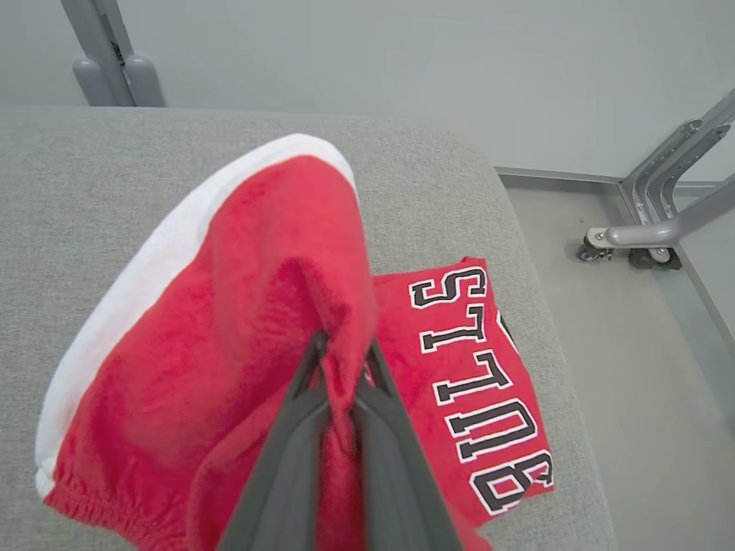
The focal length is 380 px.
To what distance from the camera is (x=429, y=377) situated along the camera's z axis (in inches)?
8.67

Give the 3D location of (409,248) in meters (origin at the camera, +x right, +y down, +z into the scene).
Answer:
(0.032, -0.020, 0.299)

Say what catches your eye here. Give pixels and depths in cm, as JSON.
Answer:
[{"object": "post", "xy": [103, 47], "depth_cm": 46.5}]

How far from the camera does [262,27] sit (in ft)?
1.583

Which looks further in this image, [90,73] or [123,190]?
[90,73]

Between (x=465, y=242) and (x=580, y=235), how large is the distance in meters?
0.646

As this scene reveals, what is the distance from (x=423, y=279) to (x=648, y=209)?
2.737 ft

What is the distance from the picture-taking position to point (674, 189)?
2.796 feet

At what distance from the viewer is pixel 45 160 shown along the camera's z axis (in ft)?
0.863

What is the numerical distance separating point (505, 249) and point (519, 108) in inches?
17.33

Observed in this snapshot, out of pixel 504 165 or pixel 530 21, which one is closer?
pixel 530 21

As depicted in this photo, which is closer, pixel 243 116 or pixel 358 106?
pixel 243 116

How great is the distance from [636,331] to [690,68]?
0.459 meters

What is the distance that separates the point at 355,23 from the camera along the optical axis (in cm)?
49.5

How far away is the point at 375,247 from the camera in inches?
11.43

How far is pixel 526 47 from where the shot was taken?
0.556 metres

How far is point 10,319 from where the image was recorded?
20.0 centimetres

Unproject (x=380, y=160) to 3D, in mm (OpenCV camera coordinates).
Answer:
(11, -105, 349)
